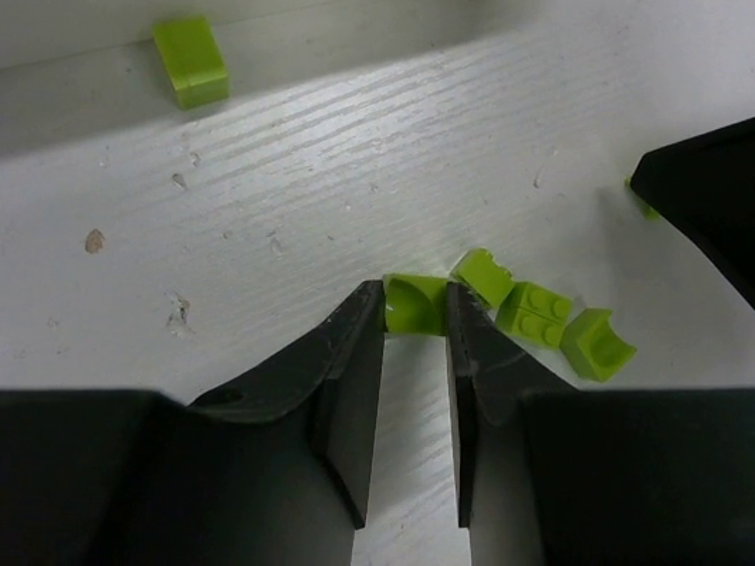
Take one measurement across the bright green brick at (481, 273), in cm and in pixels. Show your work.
Real size: about 1.7 cm
Edge pixels: (463, 258), (507, 295)
Size in the image = sqrt((507 - 463)^2 + (295 - 258)^2) = 57 px
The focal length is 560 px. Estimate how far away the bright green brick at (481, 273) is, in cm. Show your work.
Distance from the camera = focal length * real size / size in the image = 560 * 1.7 / 57 = 16.7 cm
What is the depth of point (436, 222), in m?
0.164
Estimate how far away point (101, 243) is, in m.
0.135
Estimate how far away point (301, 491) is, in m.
0.068
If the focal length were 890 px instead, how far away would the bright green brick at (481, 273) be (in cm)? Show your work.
Distance from the camera = focal length * real size / size in the image = 890 * 1.7 / 57 = 26.5 cm
